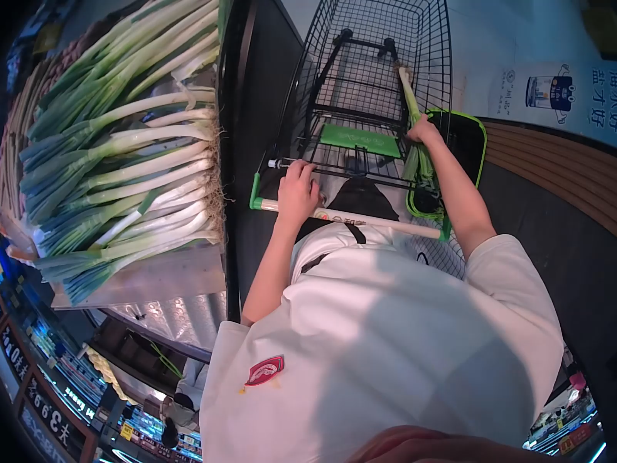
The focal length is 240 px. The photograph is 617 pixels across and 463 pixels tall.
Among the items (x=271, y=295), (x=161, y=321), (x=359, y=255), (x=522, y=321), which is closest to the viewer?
(x=522, y=321)

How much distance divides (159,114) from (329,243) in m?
0.53

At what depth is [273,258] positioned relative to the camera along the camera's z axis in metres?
0.50

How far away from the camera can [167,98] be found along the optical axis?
41.2 centimetres

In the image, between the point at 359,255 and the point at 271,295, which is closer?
the point at 359,255

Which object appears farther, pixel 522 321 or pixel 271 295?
pixel 271 295

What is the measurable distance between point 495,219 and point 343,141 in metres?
0.73

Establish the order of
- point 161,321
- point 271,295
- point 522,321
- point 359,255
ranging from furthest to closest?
point 161,321, point 271,295, point 359,255, point 522,321

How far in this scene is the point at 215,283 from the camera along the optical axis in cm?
76.5

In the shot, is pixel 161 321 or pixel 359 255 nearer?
pixel 359 255

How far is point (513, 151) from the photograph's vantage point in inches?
26.50

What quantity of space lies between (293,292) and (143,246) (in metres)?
0.43

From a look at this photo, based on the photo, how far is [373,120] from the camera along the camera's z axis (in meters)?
0.93

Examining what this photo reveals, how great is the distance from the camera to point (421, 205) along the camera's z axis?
1145 millimetres

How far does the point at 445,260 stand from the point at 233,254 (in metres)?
0.95

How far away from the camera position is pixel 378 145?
0.71 meters

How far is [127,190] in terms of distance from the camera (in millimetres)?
456

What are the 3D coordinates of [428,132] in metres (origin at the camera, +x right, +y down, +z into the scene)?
(0.282, -0.236, 0.473)

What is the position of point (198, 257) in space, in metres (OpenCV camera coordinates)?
(-0.351, 0.084, 0.693)

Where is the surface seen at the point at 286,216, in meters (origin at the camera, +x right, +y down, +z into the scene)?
(-0.049, -0.032, 0.516)

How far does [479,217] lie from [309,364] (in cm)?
39.7

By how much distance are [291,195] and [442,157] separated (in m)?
0.34

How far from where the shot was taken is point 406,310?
247 mm
